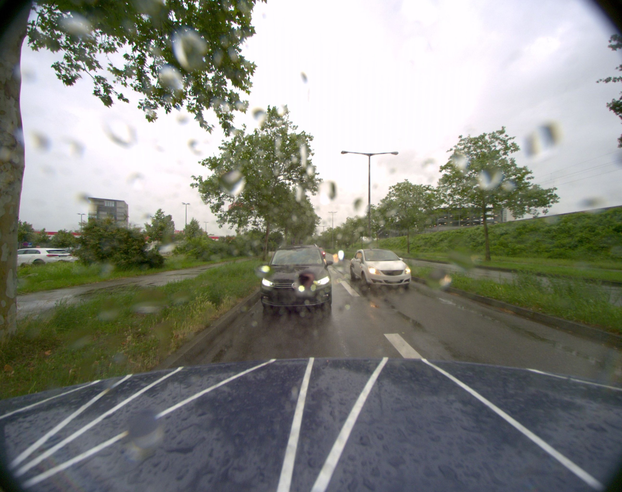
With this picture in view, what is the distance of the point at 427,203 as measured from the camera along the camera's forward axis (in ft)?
102

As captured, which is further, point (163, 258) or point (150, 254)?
point (163, 258)

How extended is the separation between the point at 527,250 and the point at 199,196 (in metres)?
35.6

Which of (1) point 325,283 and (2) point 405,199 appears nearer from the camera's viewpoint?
(1) point 325,283

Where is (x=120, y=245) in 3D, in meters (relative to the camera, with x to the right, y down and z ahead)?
(-11.64, -0.18, 13.24)

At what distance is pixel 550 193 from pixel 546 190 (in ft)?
1.22

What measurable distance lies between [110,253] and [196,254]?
362 inches

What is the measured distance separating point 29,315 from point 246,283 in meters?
6.75

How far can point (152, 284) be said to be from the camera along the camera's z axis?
10003 millimetres

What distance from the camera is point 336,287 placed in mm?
8701

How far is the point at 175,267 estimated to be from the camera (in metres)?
15.8

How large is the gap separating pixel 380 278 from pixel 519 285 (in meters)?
3.80

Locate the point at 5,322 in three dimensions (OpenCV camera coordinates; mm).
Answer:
(-3669, 885, 2609)

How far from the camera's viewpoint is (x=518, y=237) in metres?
29.0

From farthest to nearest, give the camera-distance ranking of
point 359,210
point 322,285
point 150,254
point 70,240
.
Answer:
1. point 70,240
2. point 359,210
3. point 150,254
4. point 322,285

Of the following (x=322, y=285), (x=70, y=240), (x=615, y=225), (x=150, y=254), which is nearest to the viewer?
(x=322, y=285)

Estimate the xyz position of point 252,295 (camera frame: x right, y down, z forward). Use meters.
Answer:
(-1.94, 1.52, 7.06)

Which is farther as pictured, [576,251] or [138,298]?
[576,251]

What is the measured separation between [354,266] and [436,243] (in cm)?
4799

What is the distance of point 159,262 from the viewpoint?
1548 centimetres

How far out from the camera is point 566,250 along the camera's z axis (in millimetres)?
22029

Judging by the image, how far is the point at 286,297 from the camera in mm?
4842

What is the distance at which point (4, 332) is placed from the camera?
7.98 ft
